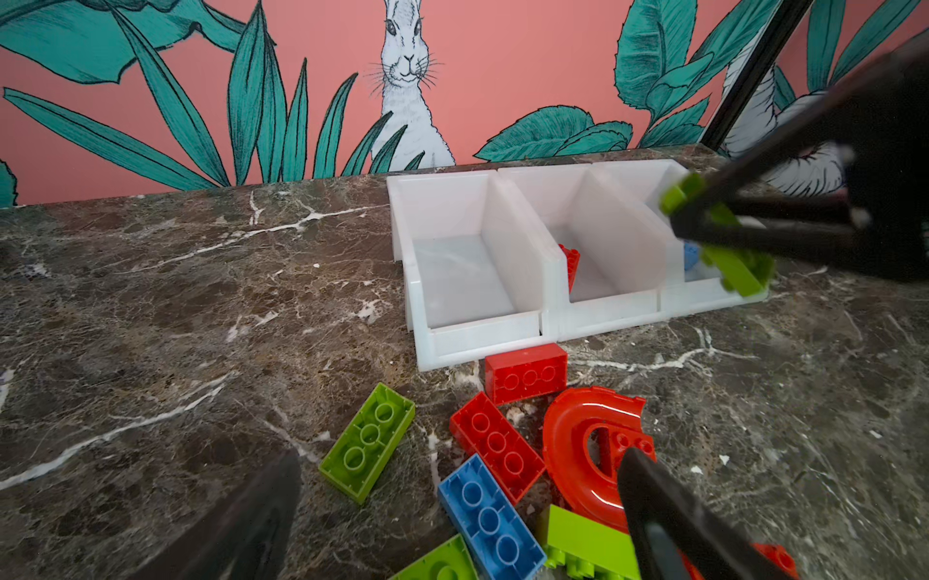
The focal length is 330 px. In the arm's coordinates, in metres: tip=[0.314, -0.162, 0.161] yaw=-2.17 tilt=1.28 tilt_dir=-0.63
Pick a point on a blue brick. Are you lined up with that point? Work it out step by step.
Blue brick: pixel (504, 546)
Spot straight below the gripper: (431, 558)
Offset right in the picture: about 0.043 m
Offset up in the picture: about 0.005 m
Picture right, in the arm's axes = (cos(yaw), sin(yaw)) = (cos(-2.17), sin(-2.17)) = (-0.564, -0.826)
Picture up, in the arm's axes = (-sin(yaw), cos(yaw)) = (0.826, -0.564)
Move = offset right * picture right + offset up * picture up = 0.043 * (-0.564, -0.826) + 0.005 * (0.826, -0.564) = (-0.020, -0.038) m
Target = tip + move = (0.314, -0.162) + (-0.020, -0.038) = (0.294, -0.200) m
Length of the move = sqrt((-0.020)^2 + (-0.038)^2) = 0.043 m
Lined up (within 0.02 m)? 0.043 >= 0.02, so no
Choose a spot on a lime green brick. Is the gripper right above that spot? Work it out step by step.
Lime green brick: pixel (353, 464)
Spot straight below the gripper: (431, 558)
Offset right in the picture: about -0.053 m
Offset up in the picture: about 0.045 m
Picture right, in the arm's axes = (cos(yaw), sin(yaw)) = (cos(-2.17), sin(-2.17)) = (-0.564, -0.826)
Picture up, in the arm's axes = (-sin(yaw), cos(yaw)) = (0.826, -0.564)
Move = offset right * picture right + offset up * picture up = -0.053 * (-0.564, -0.826) + 0.045 * (0.826, -0.564) = (0.067, 0.018) m
Target = tip + move = (0.314, -0.162) + (0.067, 0.018) = (0.381, -0.144) m
Length of the move = sqrt(0.067^2 + 0.018^2) = 0.069 m
Lined up (within 0.02 m)? 0.069 >= 0.02, so no
